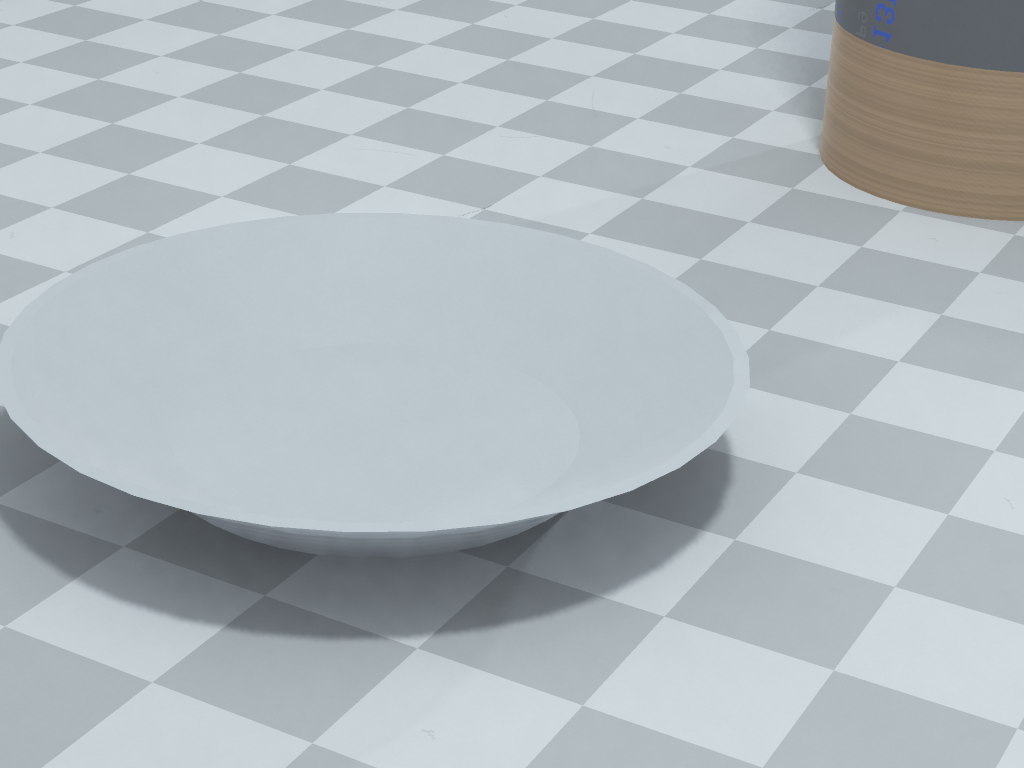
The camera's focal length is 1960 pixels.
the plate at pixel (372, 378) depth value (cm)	40.4
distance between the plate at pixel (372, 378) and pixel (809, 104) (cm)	24.3
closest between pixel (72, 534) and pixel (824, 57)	pixel (72, 534)
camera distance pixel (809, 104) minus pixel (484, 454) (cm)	22.2
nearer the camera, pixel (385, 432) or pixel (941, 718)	pixel (941, 718)
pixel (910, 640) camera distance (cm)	32.9
